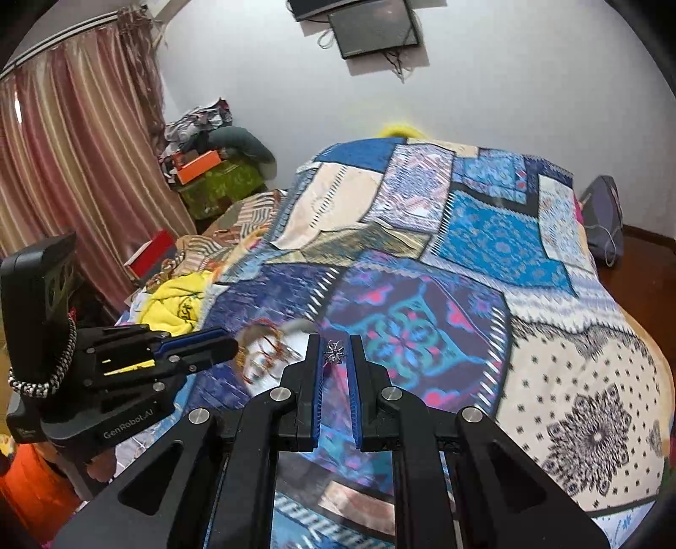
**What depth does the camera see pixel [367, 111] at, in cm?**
117.1

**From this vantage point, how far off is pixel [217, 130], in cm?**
133.6

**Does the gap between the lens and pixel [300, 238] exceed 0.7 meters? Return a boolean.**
false

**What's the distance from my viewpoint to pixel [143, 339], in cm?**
14.7

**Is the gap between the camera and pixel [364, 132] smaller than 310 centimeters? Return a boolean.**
true

